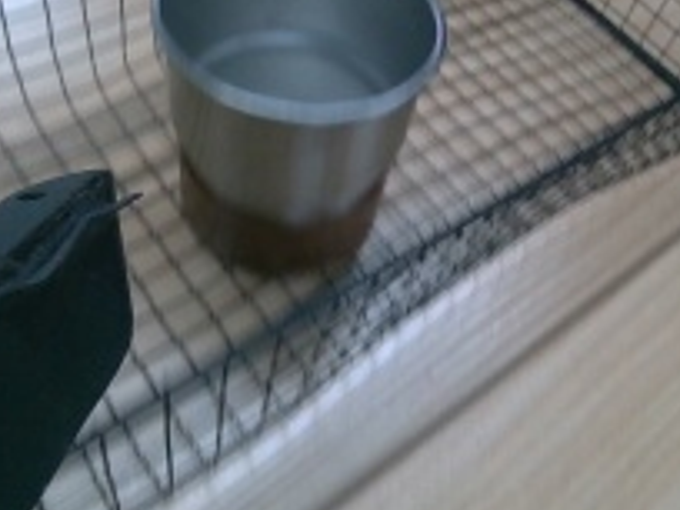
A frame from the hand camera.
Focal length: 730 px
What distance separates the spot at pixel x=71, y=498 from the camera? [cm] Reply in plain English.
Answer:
Roughly 20.0 cm.
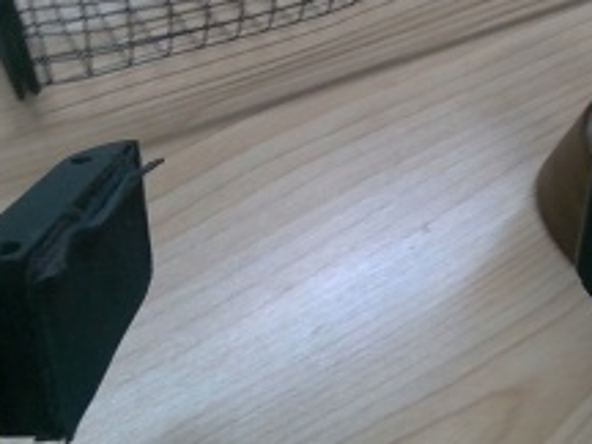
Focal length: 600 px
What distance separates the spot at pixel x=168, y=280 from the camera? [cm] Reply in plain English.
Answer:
Roughly 16.8 cm.
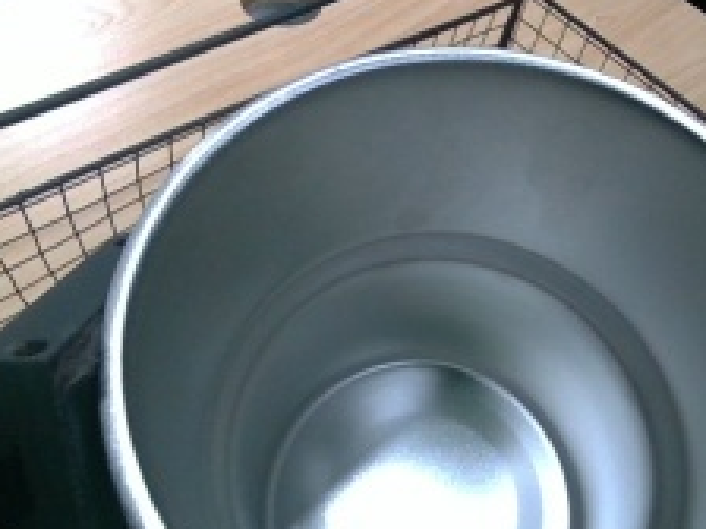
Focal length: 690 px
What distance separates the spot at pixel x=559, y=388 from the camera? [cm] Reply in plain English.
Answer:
Roughly 11.2 cm.
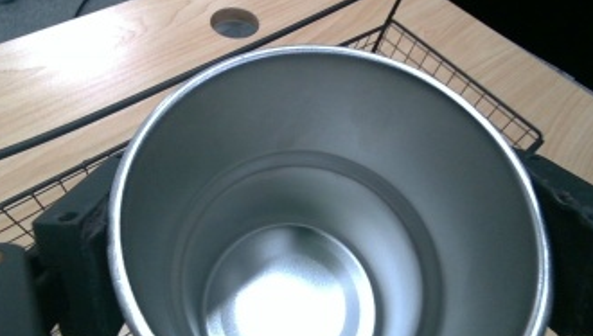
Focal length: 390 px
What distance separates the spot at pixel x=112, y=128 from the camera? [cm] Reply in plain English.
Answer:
Roughly 30.7 cm.
